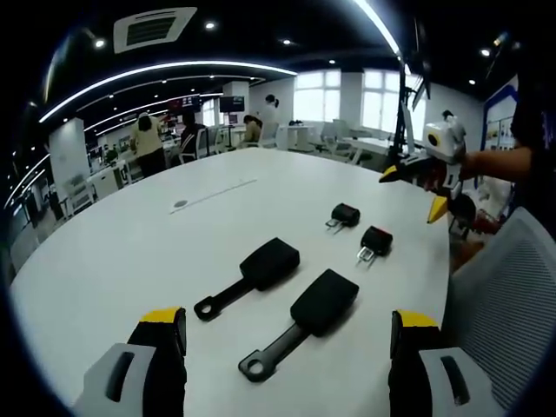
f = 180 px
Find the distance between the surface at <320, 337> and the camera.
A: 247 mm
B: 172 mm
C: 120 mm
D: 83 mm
B
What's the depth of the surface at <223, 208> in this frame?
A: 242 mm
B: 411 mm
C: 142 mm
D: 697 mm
B
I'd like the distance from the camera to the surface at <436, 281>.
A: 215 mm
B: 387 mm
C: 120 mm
A
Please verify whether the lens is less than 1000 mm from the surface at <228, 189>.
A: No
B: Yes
B
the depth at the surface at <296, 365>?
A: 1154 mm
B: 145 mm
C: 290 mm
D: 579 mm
B
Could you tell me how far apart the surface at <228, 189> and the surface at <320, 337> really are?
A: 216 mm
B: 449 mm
B
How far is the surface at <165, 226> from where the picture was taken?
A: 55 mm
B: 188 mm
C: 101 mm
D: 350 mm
D
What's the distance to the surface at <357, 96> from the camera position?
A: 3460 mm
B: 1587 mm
A
